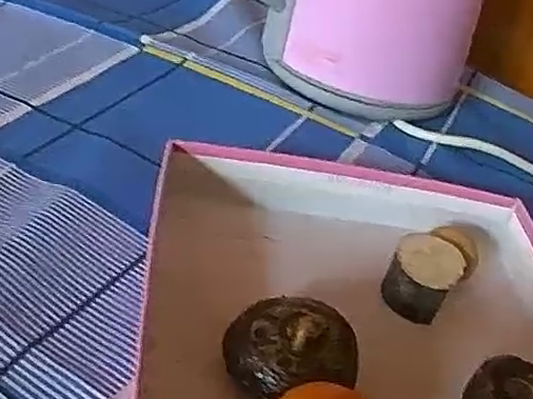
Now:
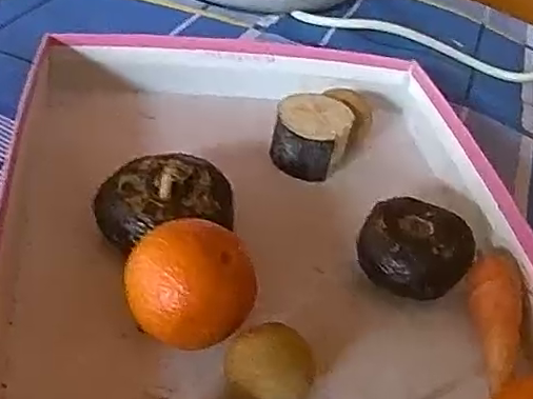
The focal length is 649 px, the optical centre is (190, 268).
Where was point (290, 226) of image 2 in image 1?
[401, 373]
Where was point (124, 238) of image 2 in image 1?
[257, 386]
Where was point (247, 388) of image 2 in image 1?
out of view
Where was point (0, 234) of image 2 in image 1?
[141, 376]
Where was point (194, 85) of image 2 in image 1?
[309, 206]
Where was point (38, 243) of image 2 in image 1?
[163, 375]
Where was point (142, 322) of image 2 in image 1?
out of view
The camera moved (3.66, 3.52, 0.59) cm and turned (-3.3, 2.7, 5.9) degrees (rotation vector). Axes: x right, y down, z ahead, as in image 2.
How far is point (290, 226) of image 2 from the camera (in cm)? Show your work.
Same point in image 1: (401, 373)
Lens distortion: too large to triangulate
Depth by eye ≈ 24.6 cm
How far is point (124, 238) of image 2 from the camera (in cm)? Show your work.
Same point in image 1: (257, 386)
Lens distortion: small
With the camera's turn undone = (257, 386) rotated by (3.3, -2.7, -5.9) degrees = (236, 342)
Disparity in x = 236 - 124 = 112 px
Pixels from centre = 236 - 190 = 46 px
Depth = (focal length · move right - pixels from centre · move ahead) / disparity = (649 · 3.66 - 46 · 0.59) / 112 = (2375.34 - 27.14) / 112 = 2348.2 / 112 = 21.0 cm
